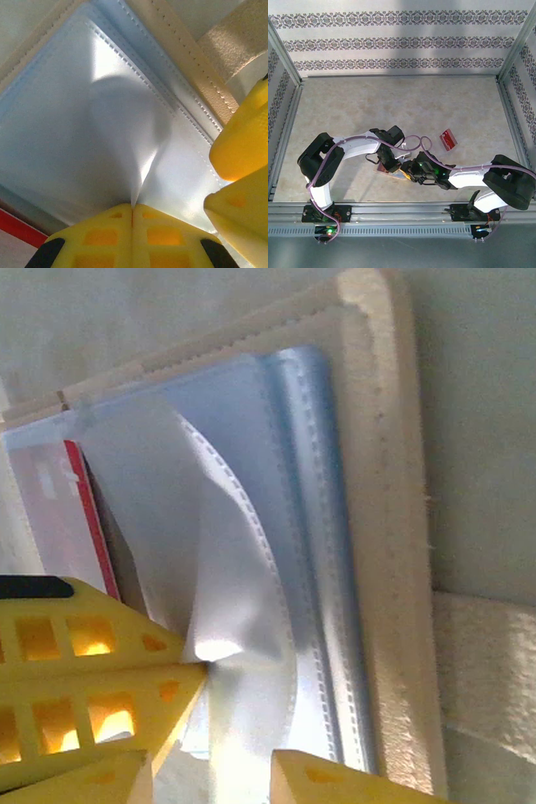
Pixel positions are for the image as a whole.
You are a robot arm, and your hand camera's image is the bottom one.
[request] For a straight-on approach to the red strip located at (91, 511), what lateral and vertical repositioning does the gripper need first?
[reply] Translate 3.2 centimeters left and 3.1 centimeters up.
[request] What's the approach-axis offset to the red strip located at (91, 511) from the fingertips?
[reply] 6.2 centimeters in the pointing direction.
